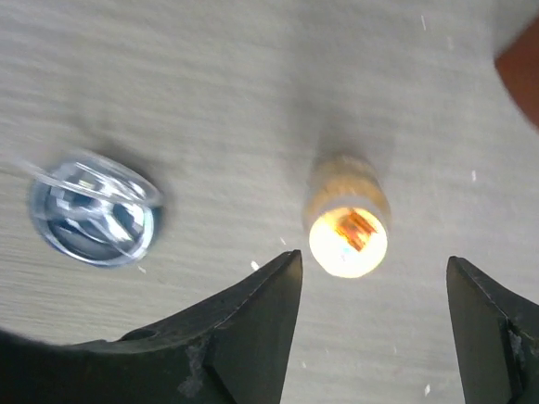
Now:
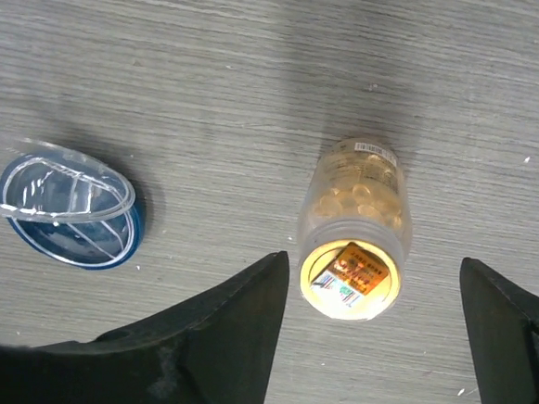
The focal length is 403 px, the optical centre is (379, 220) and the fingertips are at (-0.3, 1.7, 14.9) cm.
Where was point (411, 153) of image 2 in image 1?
[385, 170]
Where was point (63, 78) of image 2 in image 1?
[105, 100]
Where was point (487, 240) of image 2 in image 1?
[446, 243]
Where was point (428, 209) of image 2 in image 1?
[398, 217]
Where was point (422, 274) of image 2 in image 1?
[394, 274]
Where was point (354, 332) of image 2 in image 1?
[334, 330]
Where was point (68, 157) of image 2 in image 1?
[101, 163]
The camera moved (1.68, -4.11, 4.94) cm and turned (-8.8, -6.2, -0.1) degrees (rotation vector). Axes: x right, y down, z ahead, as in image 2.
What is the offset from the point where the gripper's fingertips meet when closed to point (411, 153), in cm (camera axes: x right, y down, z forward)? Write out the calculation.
In image 1: (385, 170)
Lens distortion: small
Without the rotation = (385, 170) rotated by (8.8, 6.2, 0.1) degrees = (430, 105)
Shift in y = 105 - 153 = -48 px
Pixels from centre = 105 - 220 = -115 px
Depth = (focal length · move down - pixels from centre · move ahead) / shift = (403 · (-4.11) - (-115) · 4.94) / (-48) = (-1656.33 - (-568.1)) / (-48) = -1088.23 / (-48) = 22.7 cm
Right of the camera = (x - centre x) · depth / focal length = (411 - 379) · 22.7 / 403 = 1.8 cm
Down from the camera = (y - centre y) · depth / focal length = (153 - 220) · 22.7 / 403 = -3.8 cm
From the fingertips = (right, down, depth) - fingertips = (1.8, -3.8, 22.7) - (-0.3, 1.7, 14.9) = (2.1, -5.5, 7.8) cm
Between the fingers? no
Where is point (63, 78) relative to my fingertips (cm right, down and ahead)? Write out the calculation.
In image 1: (105, 100)
Lens distortion: small
Without the rotation = (105, 100) rotated by (8.8, 6.2, 0.1) degrees = (151, 39)
Shift in x = 151 - 63 = 88 px
Pixels from centre = 151 - 379 = -228 px
Depth = (focal length · move right - pixels from centre · move ahead) / shift = (403 · 1.68 - (-228) · 4.94) / 88 = (677.04 - (-1126.32)) / 88 = 1803.36 / 88 = 20.5 cm
Right of the camera ≈ -16.3 cm
Down from the camera ≈ -7.4 cm
From the fingertips = (right, down, depth) - fingertips = (-16.3, -7.4, 20.5) - (-0.3, 1.7, 14.9) = (-16.0, -9.1, 5.6) cm
Between the fingers? no
